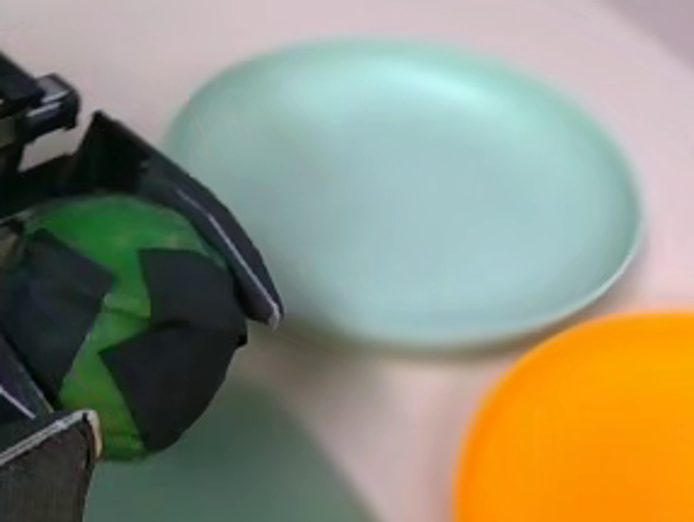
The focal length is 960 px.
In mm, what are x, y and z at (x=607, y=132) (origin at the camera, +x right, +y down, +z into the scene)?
(121, -59, 458)

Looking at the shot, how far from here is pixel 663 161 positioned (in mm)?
473

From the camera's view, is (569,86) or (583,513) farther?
(569,86)

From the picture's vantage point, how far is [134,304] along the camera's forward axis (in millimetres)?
200

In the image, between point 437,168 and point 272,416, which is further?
point 437,168

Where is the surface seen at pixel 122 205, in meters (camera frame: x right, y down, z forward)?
(-0.051, -0.012, 0.219)

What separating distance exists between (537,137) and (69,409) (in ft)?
1.03

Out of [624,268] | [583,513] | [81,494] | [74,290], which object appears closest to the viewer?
[81,494]

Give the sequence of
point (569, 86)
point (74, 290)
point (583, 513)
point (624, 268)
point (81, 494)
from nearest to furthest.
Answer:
point (81, 494) < point (74, 290) < point (583, 513) < point (624, 268) < point (569, 86)

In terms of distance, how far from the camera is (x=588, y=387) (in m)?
0.34

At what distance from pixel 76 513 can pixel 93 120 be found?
0.17 m

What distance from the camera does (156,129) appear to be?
0.44 meters

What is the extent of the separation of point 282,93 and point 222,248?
0.23 metres

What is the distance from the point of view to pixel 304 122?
446mm

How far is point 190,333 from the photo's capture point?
0.675 feet

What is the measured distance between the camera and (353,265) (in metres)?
0.38

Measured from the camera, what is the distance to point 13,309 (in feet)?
0.65

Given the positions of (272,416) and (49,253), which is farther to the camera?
(272,416)

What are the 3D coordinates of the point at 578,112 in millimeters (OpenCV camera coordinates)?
(110, -69, 466)

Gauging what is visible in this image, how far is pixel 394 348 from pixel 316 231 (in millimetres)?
69

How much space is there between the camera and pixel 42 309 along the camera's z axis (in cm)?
19.6

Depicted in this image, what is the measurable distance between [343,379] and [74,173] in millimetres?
126

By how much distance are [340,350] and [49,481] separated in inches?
10.29
